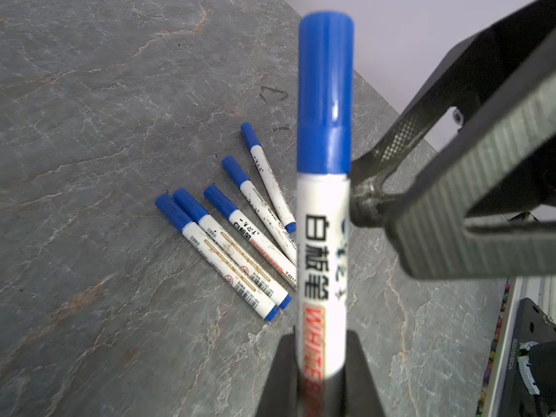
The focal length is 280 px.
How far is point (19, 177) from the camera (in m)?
0.219
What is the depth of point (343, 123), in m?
0.061
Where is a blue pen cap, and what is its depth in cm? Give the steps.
Location: (327, 27)
Edges: (299, 92), (351, 93)
Span in the image = √((351 − 299)² + (93 − 92)²) = 52 px
Actual span ≈ 1.1 cm
Distance from the camera = focal length × actual span / span in the image = 280 × 1.1 / 52 = 5.9 cm
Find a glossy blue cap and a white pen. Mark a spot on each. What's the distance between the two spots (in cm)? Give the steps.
Glossy blue cap: pixel (185, 200), depth ≈ 25.4 cm
White pen: pixel (263, 305), depth ≈ 23.1 cm
Gap in the image plane ≈ 10.8 cm
Depth gap = 25.4 − 23.1 = 2.3 cm
Total distance = √(gap in the image plane² + depth gap²) = √(10.8² + 2.3²) = 11.0 cm
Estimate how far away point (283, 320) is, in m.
0.245
